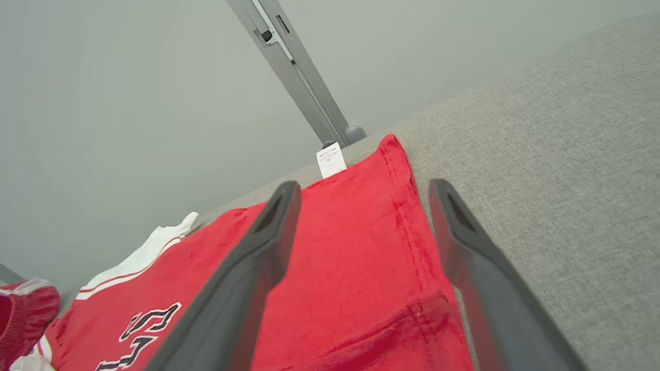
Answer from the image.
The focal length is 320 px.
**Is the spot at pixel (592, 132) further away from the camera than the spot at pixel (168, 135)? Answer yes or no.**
No.

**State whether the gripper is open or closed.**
The gripper is open.

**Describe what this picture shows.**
A gripper with two dark fingers is above a red garment with white trim and lettering, laid on a grey fabric surface beside a plain grey wall or panel with a metal strip.

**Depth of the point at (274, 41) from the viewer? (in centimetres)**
60.2 centimeters.

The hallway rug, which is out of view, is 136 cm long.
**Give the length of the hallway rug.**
136 cm

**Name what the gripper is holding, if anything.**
The gripper isn't holding anything.

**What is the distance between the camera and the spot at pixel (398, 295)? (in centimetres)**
18.3 centimeters.

